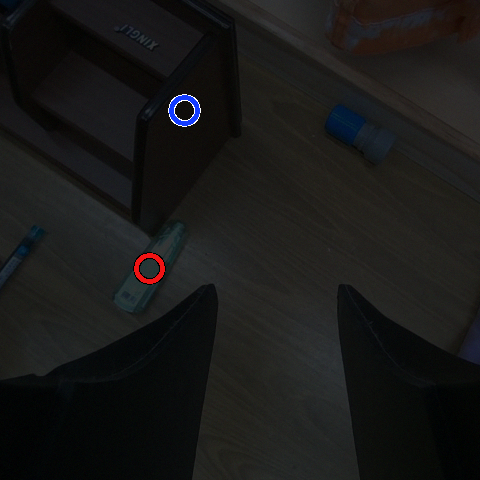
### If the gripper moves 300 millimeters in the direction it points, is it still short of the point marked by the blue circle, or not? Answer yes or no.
no

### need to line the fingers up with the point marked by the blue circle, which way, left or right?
left

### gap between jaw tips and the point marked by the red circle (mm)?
205 millimeters

